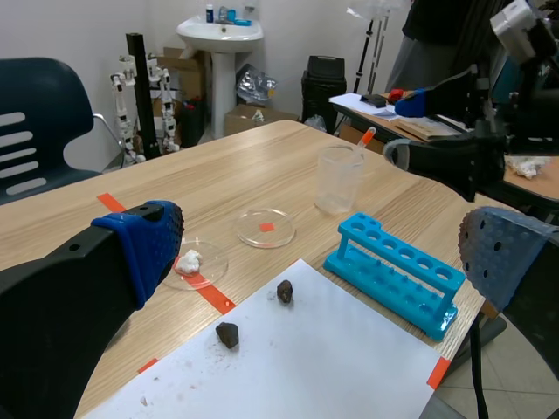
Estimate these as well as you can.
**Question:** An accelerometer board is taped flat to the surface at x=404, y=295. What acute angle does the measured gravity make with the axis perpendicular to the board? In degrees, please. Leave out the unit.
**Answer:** 3

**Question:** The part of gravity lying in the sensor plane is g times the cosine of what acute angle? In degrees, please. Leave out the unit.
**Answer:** 34

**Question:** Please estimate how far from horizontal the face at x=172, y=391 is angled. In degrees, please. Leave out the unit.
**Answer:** 1

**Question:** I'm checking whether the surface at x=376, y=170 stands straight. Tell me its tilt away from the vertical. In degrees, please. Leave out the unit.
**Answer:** 90

